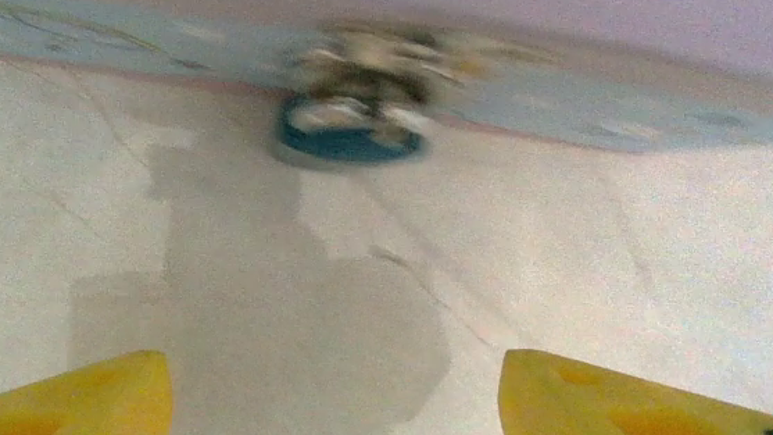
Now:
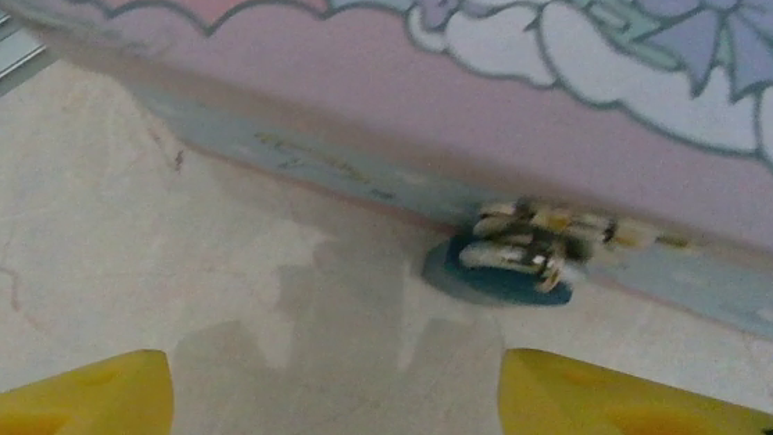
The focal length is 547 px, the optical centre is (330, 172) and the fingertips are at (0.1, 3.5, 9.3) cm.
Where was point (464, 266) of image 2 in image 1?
[302, 132]
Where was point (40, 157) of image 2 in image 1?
out of view
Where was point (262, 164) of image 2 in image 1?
[28, 51]
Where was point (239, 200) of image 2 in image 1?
[24, 105]
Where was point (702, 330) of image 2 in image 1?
[552, 156]
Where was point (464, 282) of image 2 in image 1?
[313, 153]
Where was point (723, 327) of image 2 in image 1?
[571, 147]
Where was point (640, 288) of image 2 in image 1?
[487, 122]
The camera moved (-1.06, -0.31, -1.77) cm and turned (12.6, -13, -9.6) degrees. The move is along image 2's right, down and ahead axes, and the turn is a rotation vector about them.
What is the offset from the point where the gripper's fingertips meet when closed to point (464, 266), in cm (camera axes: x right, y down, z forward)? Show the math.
In image 1: (302, 132)
Lens distortion: small
Corrected for the turn = (302, 132) rotated by (-12.6, 13, 9.6) degrees = (424, 260)
Parallax in x = 424 - 464 = -40 px
Pixels from centre = 424 - 330 = 94 px
Depth = (focal length × move right - pixels from centre × move ahead) / parallax = (547 × (-1.06) - 94 × (-1.77)) / (-40) = (-579.82 - (-166.38)) / (-40) = -413.44 / (-40) = 10.3 cm
Right of the camera = (x - centre x) × depth / focal length = (464 - 330) × 10.3 / 547 = 2.5 cm
Down from the camera = (y - centre y) × depth / focal length = (266 - 172) × 10.3 / 547 = 1.8 cm
Offset = (right, down, depth) - fingertips = (2.5, 1.8, 10.3) - (0.1, 3.5, 9.3) = (2.4, -1.7, 1.0) cm
If I closed now, would that point be between the fingertips? no
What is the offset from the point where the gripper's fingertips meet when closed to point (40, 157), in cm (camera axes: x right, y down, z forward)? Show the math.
In image 1: out of view, so can't triangulate
Depth ≈ 13.6 cm
Right of the camera = (x - centre x) × depth / focal length = (40 - 330) × 13.6 / 547 = -7.2 cm
Down from the camera = (y - centre y) × depth / focal length = (157 - 172) × 13.6 / 547 = -0.4 cm
Offset = (right, down, depth) - fingertips = (-7.2, -0.4, 13.6) - (0.1, 3.5, 9.3) = (-7.3, -3.9, 4.3) cm
If I closed now, would that point be between the fingertips? no
